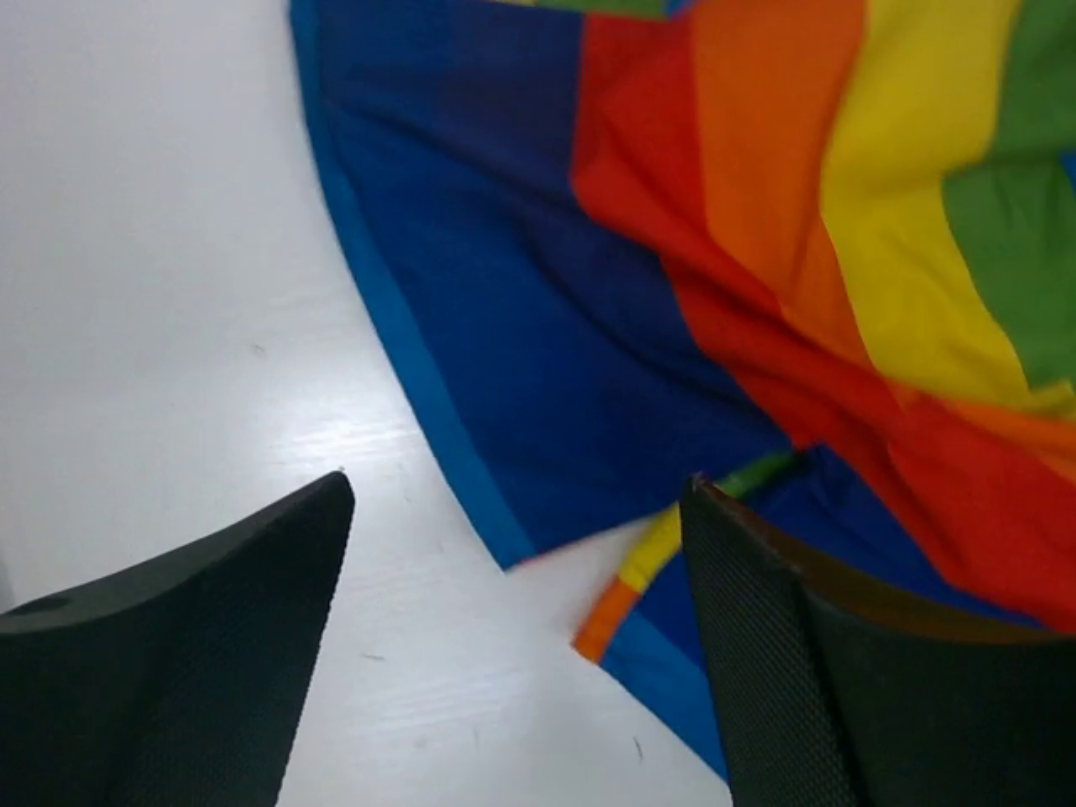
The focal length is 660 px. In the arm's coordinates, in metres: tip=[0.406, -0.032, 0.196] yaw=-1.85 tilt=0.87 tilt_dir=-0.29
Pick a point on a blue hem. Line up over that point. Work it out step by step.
Blue hem: at (468, 478)
Going straight down, the gripper lands at: (523, 440)
Error right in the image ~ -0.027 m
Error up in the image ~ -0.020 m
Image right, in the arm's axes = (cos(yaw), sin(yaw)) = (cos(-1.85), sin(-1.85)) = (-0.276, -0.961)
Image up, in the arm's axes = (-sin(yaw), cos(yaw)) = (0.961, -0.276)
Move = error right * image right + error up * image up = -0.027 * (-0.276, -0.961) + (-0.020) * (0.961, -0.276) = (-0.012, 0.031) m
Target = tip + move = (0.406, -0.032) + (-0.012, 0.031) = (0.394, -0.001) m
Distance to move = sqrt((-0.012)**2 + 0.031**2) = 0.033 m
Lined up to begin with (within 0.02 m)? 0.033 >= 0.02, so no
